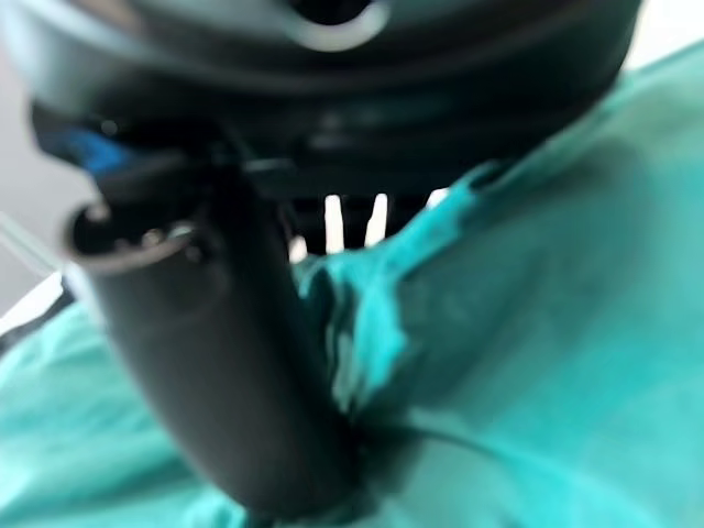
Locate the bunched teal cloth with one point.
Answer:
[549, 330]

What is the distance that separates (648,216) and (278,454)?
0.116 m

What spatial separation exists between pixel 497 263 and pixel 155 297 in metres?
0.090

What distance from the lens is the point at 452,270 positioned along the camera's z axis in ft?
0.342

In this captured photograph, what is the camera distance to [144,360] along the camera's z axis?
0.189 ft

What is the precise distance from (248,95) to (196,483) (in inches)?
4.15

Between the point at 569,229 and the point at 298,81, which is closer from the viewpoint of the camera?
the point at 298,81

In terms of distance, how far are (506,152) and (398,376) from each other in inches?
2.40

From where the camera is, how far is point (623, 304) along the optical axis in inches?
3.41

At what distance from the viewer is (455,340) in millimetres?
93

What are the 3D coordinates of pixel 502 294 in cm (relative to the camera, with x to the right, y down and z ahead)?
(4.4, 0.5, 9.7)

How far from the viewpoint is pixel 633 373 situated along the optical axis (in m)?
0.079

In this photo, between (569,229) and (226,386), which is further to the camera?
(569,229)

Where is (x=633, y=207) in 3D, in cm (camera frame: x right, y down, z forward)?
(8.2, -2.0, 9.7)

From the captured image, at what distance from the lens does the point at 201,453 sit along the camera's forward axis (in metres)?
0.069

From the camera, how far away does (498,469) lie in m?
0.079

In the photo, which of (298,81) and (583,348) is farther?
(583,348)

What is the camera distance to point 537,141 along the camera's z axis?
0.062 m
